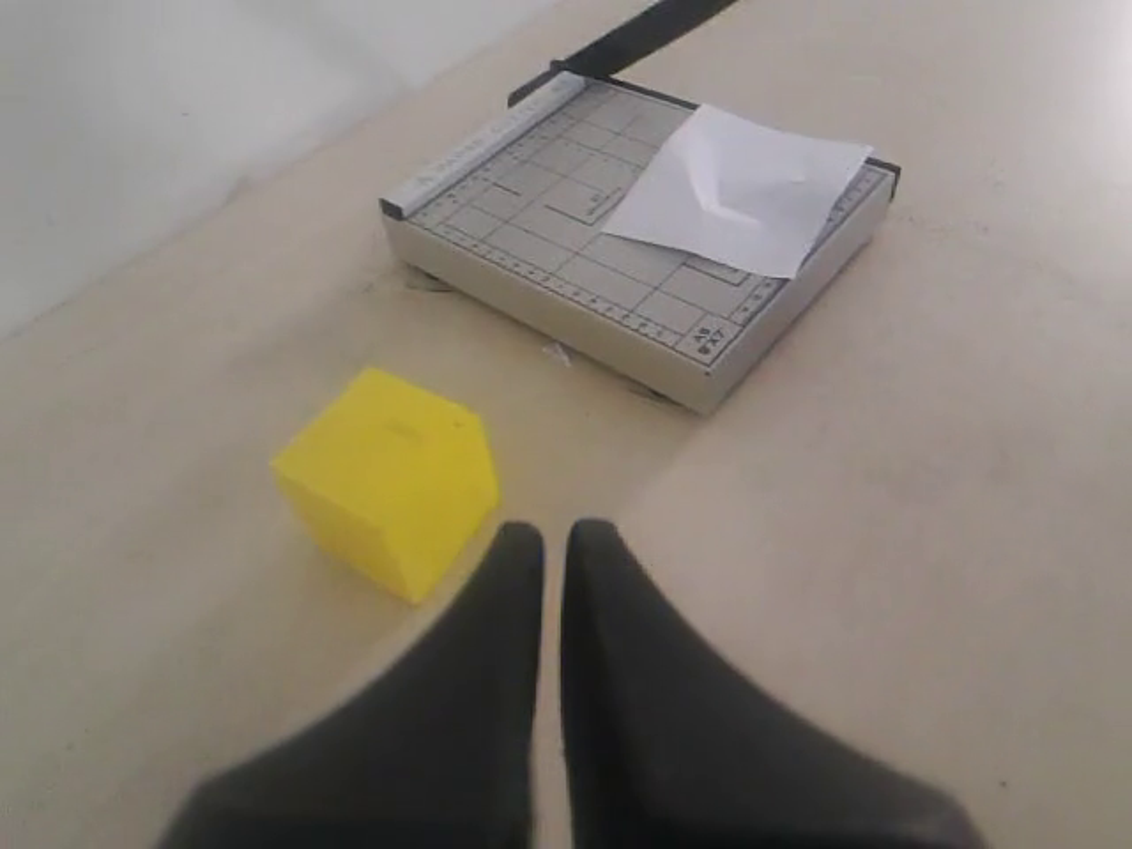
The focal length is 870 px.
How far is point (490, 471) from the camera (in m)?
0.386
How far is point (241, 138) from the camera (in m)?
0.587
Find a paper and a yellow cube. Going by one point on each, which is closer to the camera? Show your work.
Paper: at (736, 193), depth ≈ 46.9 cm
Yellow cube: at (386, 478), depth ≈ 34.3 cm
Comparison: 34.3 < 46.9
Closer to the camera: yellow cube
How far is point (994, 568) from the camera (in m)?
0.346
